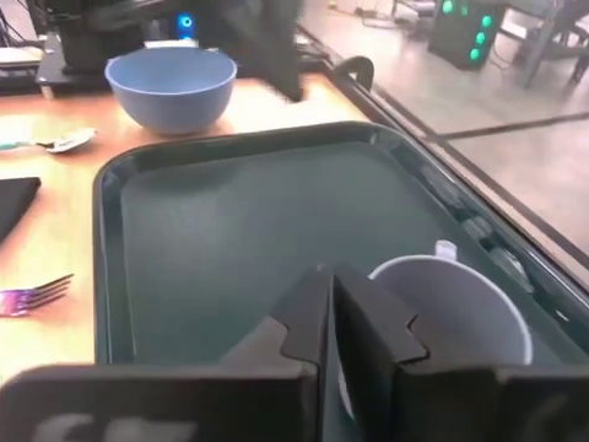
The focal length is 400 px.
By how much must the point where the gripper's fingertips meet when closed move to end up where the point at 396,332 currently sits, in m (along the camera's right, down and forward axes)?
(0.007, 0.001, -0.040)

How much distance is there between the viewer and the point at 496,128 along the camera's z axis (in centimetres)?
247.7

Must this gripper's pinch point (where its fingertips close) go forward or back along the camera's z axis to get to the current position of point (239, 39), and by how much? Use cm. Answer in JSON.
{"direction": "forward", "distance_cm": 13.5}

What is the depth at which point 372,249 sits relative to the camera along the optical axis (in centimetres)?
36.3

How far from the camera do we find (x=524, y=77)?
3.14 m

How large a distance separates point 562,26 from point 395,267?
11.930ft

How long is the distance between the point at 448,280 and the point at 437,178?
0.694 feet

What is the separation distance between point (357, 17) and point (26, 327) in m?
4.43

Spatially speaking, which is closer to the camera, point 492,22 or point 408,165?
point 408,165

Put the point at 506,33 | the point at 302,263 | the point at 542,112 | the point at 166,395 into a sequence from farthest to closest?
1. the point at 506,33
2. the point at 542,112
3. the point at 302,263
4. the point at 166,395

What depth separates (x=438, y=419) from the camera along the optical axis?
0.156 ft

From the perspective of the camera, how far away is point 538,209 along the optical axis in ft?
6.20

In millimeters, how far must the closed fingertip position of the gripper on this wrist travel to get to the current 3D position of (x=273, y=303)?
208

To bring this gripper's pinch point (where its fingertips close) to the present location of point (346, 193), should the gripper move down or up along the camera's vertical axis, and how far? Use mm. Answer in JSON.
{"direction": "up", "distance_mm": 47}

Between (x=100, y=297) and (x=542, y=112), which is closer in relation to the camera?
(x=100, y=297)

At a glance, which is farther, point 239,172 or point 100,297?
point 239,172

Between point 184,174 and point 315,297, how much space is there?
36.8 cm

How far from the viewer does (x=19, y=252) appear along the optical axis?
33.3 cm

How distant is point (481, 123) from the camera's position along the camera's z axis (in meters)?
2.51

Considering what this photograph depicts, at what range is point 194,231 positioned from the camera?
0.36m

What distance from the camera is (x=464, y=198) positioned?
404mm

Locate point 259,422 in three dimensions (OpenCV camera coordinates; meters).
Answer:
(-0.003, 0.018, 0.036)

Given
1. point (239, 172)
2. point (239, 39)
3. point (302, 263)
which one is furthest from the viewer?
point (239, 172)

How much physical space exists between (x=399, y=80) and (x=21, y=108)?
2.83 meters

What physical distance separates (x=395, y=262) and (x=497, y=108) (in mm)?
2894

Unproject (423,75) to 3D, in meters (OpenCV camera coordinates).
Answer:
(0.990, -1.112, 3.041)

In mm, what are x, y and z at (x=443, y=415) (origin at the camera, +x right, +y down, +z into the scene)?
(17, 23, 47)
